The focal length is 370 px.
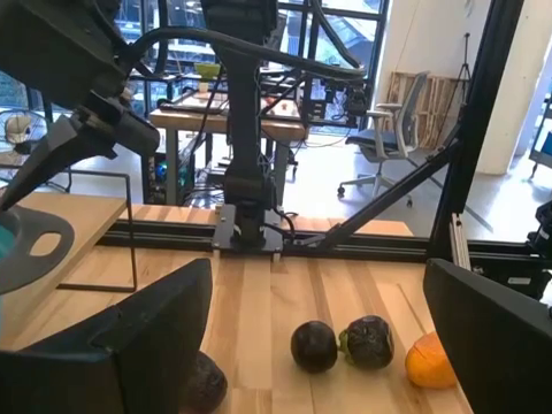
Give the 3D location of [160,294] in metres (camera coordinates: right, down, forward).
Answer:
(-0.024, 0.019, 0.080)

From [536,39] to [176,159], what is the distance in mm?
3995

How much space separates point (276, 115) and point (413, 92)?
5.537 ft

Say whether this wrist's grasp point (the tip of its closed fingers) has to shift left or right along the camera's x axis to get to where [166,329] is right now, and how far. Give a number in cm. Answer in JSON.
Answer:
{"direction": "left", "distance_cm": 3.6}

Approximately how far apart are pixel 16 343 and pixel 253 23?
477 millimetres

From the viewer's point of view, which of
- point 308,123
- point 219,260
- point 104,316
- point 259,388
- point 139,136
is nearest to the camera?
point 104,316

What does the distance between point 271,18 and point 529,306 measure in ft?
1.512

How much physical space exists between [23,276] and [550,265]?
2.804 ft

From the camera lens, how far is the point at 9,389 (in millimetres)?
39

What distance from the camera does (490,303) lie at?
75 mm

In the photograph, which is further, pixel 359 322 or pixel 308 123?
pixel 308 123

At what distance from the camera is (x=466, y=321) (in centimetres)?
8.4

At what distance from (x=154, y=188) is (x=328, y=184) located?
5.168 feet

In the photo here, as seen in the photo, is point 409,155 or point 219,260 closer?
point 219,260

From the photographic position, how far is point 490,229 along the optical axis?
2.870 metres

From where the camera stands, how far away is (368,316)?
45.5cm

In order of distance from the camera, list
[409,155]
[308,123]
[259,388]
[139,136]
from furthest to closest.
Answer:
[409,155], [308,123], [259,388], [139,136]

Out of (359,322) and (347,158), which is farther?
(347,158)

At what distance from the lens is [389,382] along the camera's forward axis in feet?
1.430

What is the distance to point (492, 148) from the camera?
4227mm

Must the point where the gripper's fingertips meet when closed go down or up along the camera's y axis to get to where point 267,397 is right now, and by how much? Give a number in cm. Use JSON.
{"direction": "down", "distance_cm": 18.9}

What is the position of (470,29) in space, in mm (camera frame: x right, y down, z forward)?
(2192, -1998, 4089)

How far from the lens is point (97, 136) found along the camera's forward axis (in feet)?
0.828

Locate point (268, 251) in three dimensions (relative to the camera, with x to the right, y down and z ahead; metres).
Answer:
(-0.013, 0.079, 0.666)

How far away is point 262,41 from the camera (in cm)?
46.1

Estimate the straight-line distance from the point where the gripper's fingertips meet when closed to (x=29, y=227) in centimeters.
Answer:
21.8

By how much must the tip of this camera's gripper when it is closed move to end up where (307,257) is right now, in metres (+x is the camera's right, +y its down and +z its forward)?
(0.045, 0.073, 0.586)
